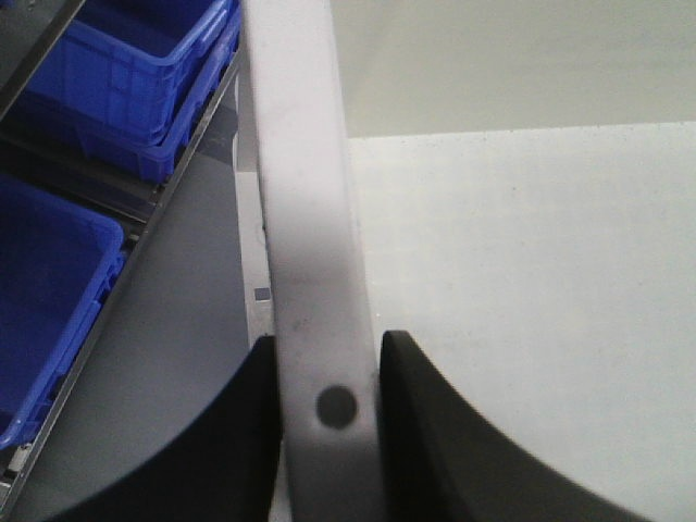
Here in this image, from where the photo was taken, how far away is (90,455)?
1006mm

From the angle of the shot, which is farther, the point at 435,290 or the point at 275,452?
the point at 435,290

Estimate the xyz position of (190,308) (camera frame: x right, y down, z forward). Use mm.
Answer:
(-294, 150, 1111)

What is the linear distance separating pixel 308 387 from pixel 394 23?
197mm

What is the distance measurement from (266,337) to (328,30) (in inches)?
2.34

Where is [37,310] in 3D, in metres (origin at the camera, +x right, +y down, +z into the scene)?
(-0.547, 0.139, 1.005)

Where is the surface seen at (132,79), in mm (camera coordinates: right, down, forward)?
(-252, -195, 679)

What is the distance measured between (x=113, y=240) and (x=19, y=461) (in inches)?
14.61

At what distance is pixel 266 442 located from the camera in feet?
0.28

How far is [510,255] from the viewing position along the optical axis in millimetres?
302

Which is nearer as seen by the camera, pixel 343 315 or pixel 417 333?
pixel 343 315

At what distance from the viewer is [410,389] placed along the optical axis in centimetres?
8.8

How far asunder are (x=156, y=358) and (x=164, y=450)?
106.7cm

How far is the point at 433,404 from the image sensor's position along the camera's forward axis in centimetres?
8.4

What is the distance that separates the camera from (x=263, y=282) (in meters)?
0.26

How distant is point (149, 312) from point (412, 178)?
90.0cm

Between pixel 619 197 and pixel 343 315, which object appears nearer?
pixel 343 315

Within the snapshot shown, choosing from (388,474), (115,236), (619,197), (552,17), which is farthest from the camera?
(115,236)

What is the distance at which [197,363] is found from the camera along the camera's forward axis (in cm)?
108.5

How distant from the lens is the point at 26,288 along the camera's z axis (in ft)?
3.30

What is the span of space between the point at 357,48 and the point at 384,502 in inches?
8.23

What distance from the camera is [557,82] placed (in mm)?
310

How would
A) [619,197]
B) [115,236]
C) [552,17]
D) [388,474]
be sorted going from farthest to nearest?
[115,236], [619,197], [552,17], [388,474]
